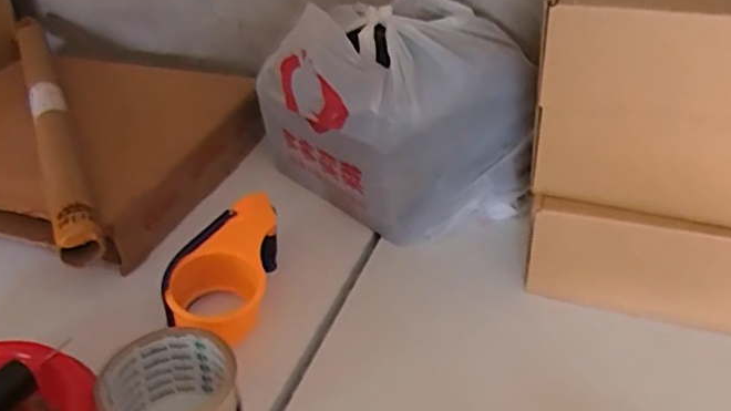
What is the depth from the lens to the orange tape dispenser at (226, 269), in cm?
57.5
